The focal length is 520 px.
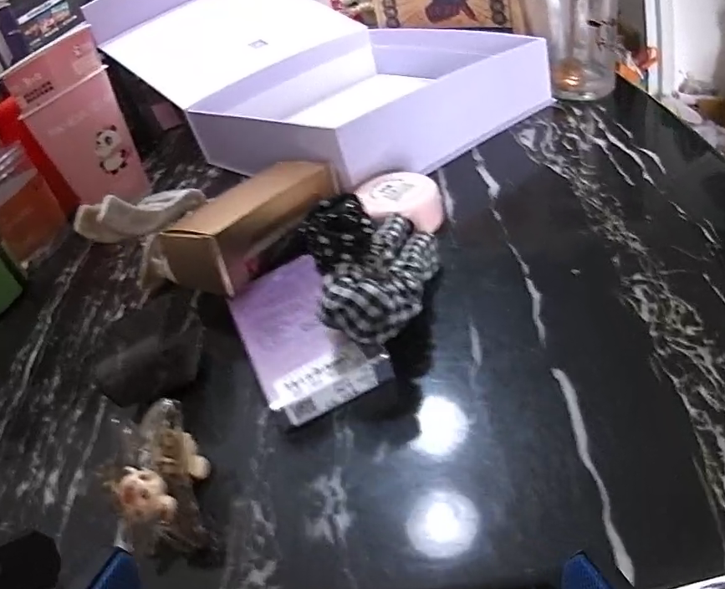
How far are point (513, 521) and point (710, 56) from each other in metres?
2.372

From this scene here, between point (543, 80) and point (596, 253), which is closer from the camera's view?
point (596, 253)

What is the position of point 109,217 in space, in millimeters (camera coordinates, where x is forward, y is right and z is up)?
(240, -127, 44)

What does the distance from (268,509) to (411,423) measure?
0.208ft

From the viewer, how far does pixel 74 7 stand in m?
0.479

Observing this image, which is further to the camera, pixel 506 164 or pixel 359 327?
pixel 506 164

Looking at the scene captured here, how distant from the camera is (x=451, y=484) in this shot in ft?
0.548

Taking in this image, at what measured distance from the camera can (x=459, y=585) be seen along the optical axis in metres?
0.139

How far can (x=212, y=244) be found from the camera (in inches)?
9.47

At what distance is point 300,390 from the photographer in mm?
195

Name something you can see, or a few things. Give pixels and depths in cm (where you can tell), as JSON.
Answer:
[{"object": "pink round tin", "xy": [400, 196], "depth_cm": 27.8}, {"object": "glass", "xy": [580, 37]}, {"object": "black marble table", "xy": [614, 346], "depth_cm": 19.5}, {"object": "open lilac box", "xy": [363, 104]}, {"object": "small doll clip", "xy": [162, 480], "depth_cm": 16.5}, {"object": "brown carton", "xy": [246, 225], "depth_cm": 25.7}]

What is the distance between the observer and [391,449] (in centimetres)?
18.4

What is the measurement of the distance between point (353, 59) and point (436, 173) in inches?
10.17

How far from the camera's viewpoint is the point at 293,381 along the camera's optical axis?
200 mm

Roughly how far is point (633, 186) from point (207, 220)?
0.245m

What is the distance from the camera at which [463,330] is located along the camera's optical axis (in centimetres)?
22.2

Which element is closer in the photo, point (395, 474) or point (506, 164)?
point (395, 474)

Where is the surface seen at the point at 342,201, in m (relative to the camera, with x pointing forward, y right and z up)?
(0.208, -0.008, 0.038)
